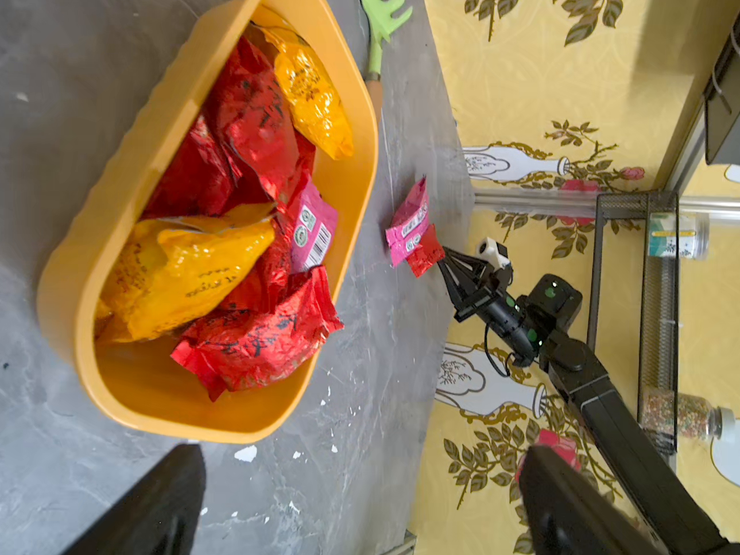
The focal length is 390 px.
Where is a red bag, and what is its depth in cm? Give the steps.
Location: (244, 349)
Endpoints: (190, 371), (333, 306)
Size in pixels = √((333 − 190)² + (371 − 306)²) = 157 px
Physical size ≈ 9.4 cm
Depth = focal length × physical size / size in pixels = 390 × 9.4 / 157 = 23.4 cm
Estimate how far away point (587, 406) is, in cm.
50.3
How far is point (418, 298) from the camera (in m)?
0.660
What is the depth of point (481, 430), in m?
0.811
